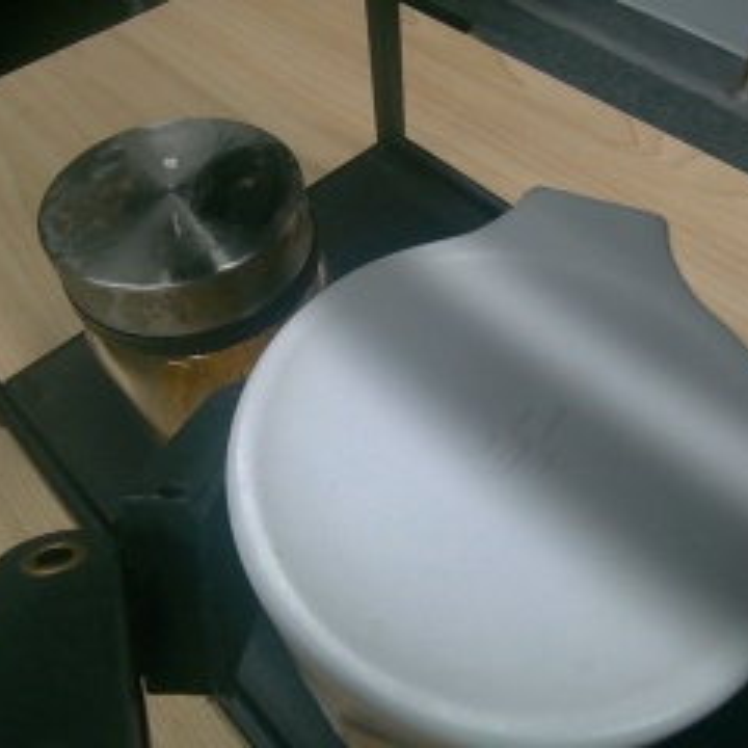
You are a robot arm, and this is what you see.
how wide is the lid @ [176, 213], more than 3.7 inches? No
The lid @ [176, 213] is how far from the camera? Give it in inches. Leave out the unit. 6.2
